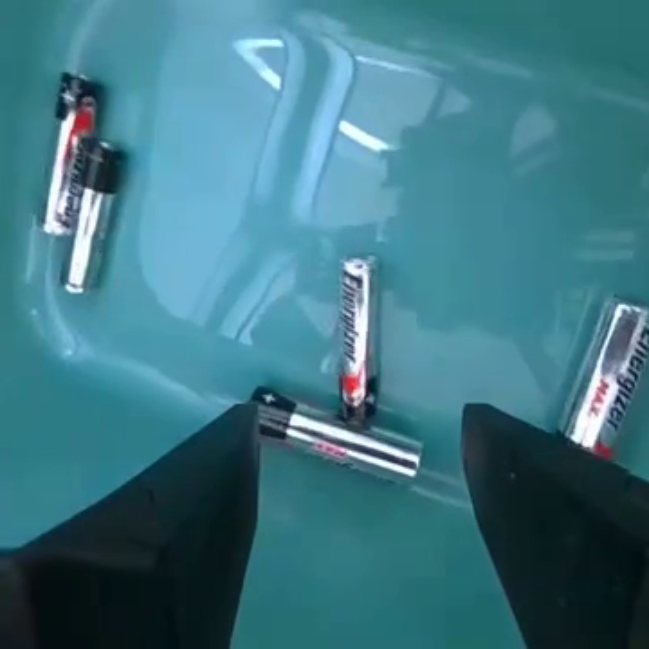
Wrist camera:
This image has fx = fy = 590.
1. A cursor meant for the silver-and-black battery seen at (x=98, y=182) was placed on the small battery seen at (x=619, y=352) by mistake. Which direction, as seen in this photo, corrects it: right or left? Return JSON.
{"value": "left"}
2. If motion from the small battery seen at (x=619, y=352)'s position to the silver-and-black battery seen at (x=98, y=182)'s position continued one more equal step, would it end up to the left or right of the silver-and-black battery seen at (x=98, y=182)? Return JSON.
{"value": "left"}
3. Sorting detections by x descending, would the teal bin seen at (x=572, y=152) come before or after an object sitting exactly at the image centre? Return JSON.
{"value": "before"}
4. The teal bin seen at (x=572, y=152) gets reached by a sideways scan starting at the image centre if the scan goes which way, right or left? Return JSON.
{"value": "right"}
